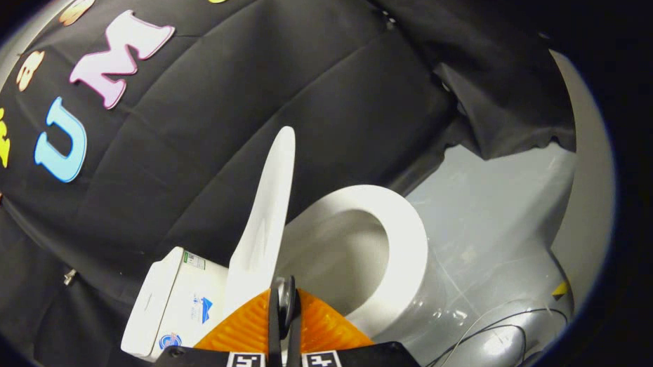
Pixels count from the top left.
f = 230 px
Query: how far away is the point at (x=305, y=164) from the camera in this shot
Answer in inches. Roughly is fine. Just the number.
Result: 30
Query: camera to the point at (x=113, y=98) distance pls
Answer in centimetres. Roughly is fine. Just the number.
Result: 44
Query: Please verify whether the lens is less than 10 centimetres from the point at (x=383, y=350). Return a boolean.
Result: True
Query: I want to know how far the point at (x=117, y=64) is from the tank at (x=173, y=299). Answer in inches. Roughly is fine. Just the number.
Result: 32
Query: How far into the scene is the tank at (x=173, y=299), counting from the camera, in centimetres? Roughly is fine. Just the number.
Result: 35
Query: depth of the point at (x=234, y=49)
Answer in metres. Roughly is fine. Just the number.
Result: 0.53
